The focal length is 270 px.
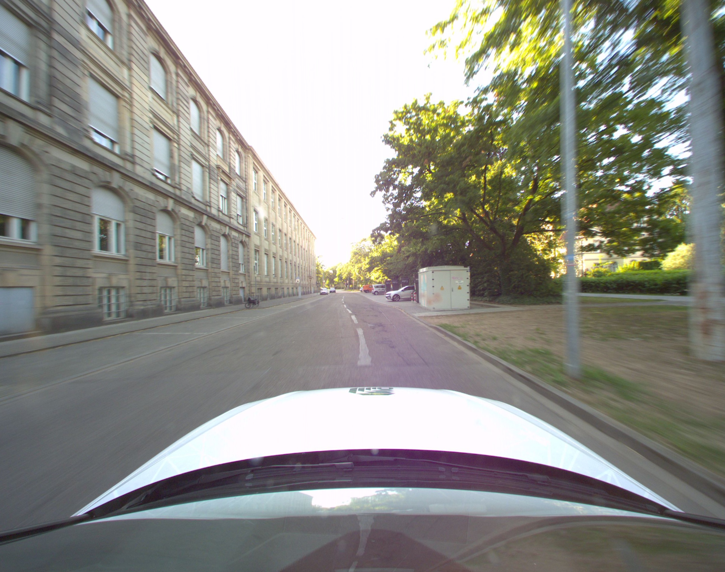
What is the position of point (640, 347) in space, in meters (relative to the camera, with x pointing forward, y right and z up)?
(5.08, 5.12, -1.18)

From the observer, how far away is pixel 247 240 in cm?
2681

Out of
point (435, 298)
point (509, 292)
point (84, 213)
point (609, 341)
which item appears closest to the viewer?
point (609, 341)

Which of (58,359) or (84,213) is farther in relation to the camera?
(84,213)

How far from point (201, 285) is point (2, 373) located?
46.9 feet

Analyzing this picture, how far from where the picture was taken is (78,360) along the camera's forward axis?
20.2 feet

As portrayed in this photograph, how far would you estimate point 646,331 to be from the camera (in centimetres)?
621

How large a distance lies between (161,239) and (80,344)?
11045 millimetres

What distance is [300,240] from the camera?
56.0 metres

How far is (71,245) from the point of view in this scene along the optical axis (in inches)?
391

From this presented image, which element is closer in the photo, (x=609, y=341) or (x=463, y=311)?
(x=609, y=341)

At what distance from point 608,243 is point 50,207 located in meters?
27.3

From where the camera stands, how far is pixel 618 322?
289 inches

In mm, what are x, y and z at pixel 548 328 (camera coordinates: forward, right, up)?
(7655, 5116, -1234)

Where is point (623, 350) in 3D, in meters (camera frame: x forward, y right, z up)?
(5.03, 4.74, -1.21)

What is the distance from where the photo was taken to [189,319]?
44.0ft

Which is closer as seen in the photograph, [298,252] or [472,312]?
[472,312]

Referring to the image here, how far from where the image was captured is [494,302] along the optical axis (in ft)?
57.6

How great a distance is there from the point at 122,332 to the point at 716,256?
15.3 meters

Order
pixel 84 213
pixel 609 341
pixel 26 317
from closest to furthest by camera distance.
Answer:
pixel 609 341
pixel 26 317
pixel 84 213

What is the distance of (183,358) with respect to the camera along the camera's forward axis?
628 cm

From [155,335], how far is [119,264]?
5546 millimetres

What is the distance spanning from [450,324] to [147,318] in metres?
14.3
